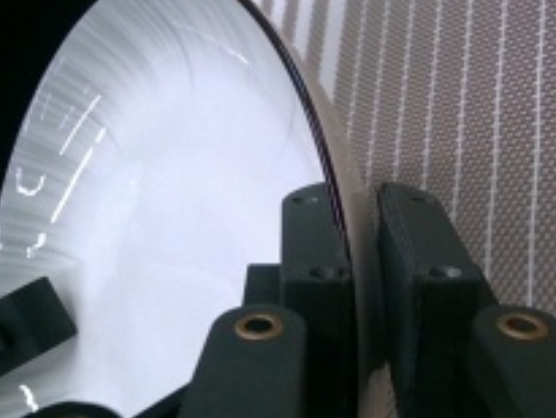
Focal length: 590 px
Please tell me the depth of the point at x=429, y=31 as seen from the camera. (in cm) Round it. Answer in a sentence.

The estimated depth of the point at x=429, y=31 from the camera is 20 cm.

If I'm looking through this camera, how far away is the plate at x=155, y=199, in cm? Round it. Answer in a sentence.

Along the camera's viewing axis, the plate at x=155, y=199 is 18 cm out.

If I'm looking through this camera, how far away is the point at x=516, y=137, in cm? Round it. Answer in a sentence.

Along the camera's viewing axis, the point at x=516, y=137 is 16 cm out.

